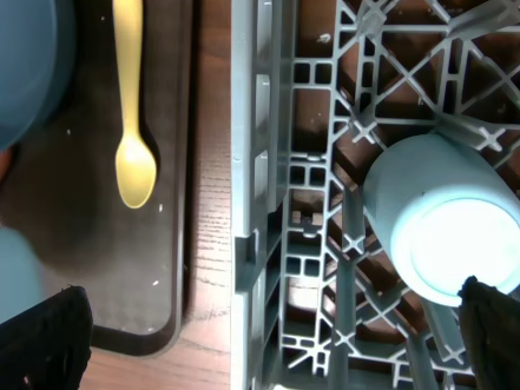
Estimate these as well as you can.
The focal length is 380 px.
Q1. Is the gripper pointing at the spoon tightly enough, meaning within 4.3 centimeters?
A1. nope

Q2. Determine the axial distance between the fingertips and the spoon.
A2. 19.3 centimeters

